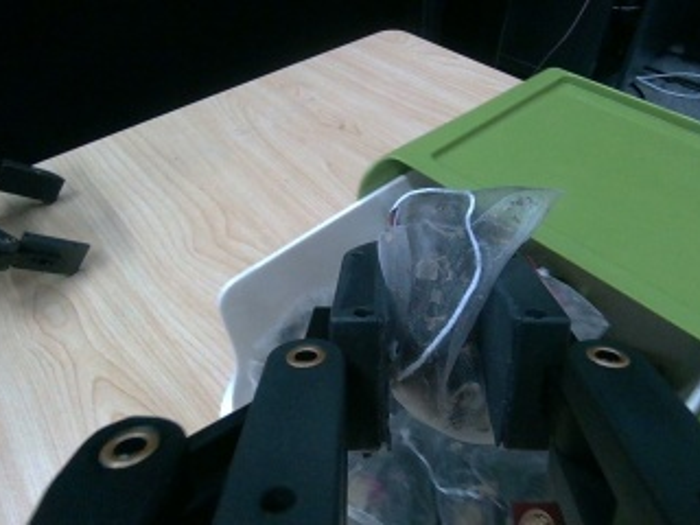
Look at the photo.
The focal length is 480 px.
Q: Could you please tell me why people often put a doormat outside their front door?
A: People use a doormat to wipe dirt and moisture off their shoes before going inside.
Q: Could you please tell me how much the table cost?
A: The photo can't show its price.
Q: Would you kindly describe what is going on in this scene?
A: A black robotic gripper is holding a translucent pouch with a white string above an open white container on a light wood-grain table. A green lid or cover sits over part of the container, and more pouches can be seen inside. Another pair of dark gripper tips appears at the left edge, and the background is mostly dark.
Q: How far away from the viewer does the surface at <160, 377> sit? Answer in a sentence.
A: The z-distance from the camera to the surface at <160, 377> is 279 mm.
